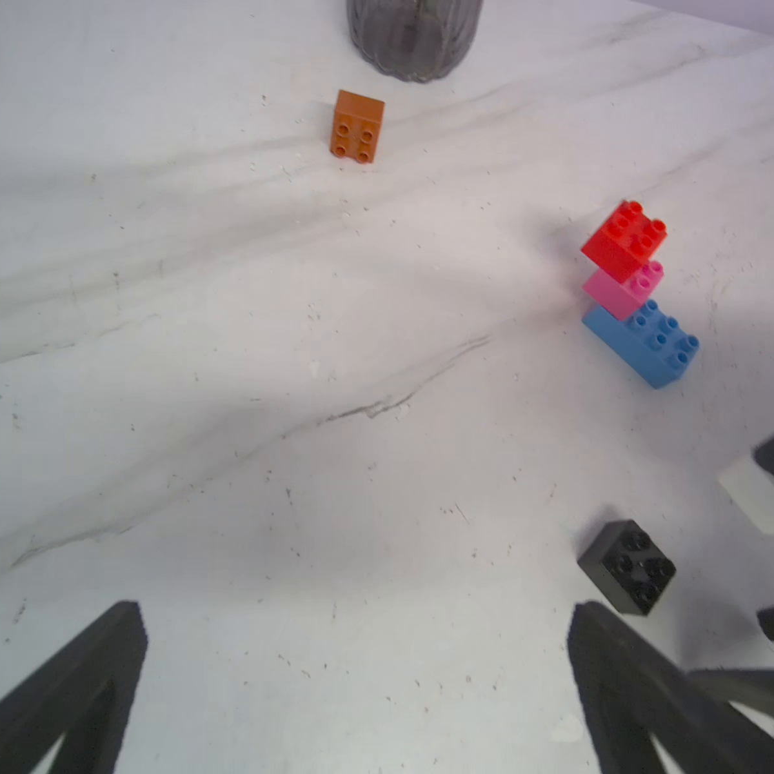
Query: A curtain drawn across the picture starting from the left side would cover which first, the orange brick at (357, 111) or the pink brick at (620, 297)? Answer in JSON.
Result: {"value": "the orange brick"}
Query: Scanning the image from left to right, would you reach the blue brick at (650, 342) before or after the gripper? Answer in JSON.
Result: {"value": "after"}
Query: If the pink brick at (620, 297) should be pushed toward the orange brick at (357, 111), do the fingers go on its left or right side in the camera image? Answer in JSON.
Result: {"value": "right"}
